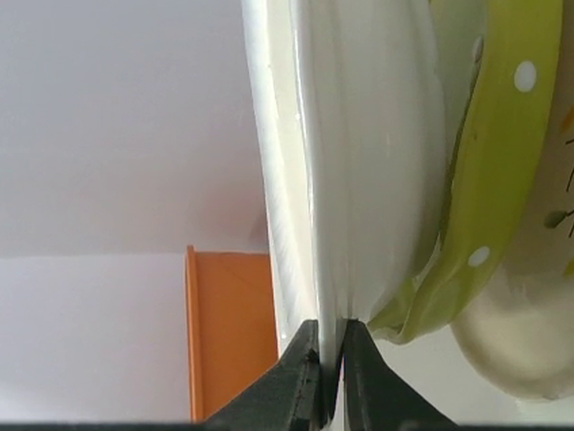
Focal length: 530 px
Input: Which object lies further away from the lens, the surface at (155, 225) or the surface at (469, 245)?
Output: The surface at (155, 225)
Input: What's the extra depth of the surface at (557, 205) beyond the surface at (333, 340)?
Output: 4.7 cm
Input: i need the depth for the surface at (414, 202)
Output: 12.7 cm
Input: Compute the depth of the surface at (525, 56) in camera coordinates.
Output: 12.1 cm
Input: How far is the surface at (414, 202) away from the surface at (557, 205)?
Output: 7.1 cm
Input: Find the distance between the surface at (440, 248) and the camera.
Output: 14.1 cm
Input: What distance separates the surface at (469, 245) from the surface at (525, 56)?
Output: 4.9 cm
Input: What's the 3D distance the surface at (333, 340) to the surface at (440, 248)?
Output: 4.2 cm
